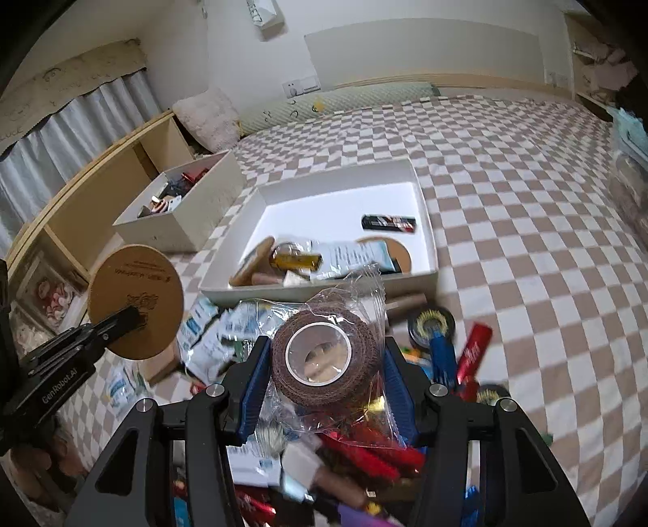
Operator: Do you think point [476, 126] or point [209, 389] is closer to the camera?
A) point [209, 389]
B) point [476, 126]
Robot: A
Operator: How far from the camera would you say point [180, 268] is?
A) 464 millimetres
B) 795 millimetres
Robot: A
Operator: What depth would a depth sensor at the camera report for point [320, 105]?
A) 880 millimetres
B) 1512 millimetres
C) 4469 millimetres
D) 2600 millimetres
Robot: A
Operator: Is distance camera to point [349, 399] smaller than 200 millimetres?
A) Yes
B) No
Robot: A
Operator: Estimate depth: point [169, 164].
A) 1939 millimetres
B) 8765 millimetres
C) 912 millimetres
D) 4122 millimetres
Robot: C
